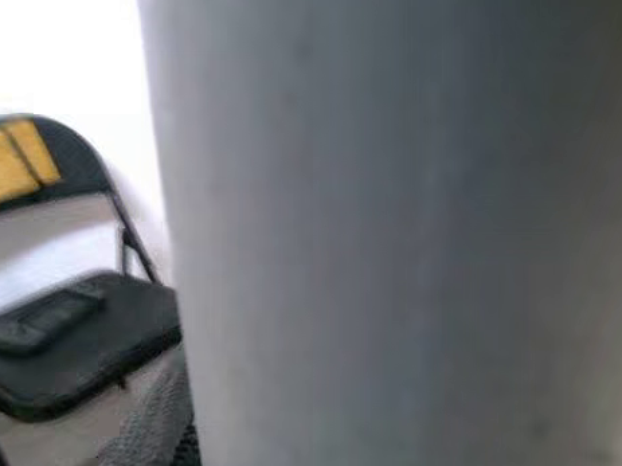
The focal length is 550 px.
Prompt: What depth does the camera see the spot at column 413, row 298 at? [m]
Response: Its depth is about 0.051 metres.

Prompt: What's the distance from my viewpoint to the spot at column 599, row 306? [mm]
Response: The spot at column 599, row 306 sits about 51 millimetres away.

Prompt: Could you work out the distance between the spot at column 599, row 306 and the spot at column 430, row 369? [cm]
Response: Approximately 1.7 centimetres.

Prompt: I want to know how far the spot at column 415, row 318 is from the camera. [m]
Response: 0.052 metres from the camera.

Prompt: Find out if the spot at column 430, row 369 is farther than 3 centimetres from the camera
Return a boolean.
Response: true

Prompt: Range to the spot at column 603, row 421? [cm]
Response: It's roughly 5.6 centimetres from the lens.

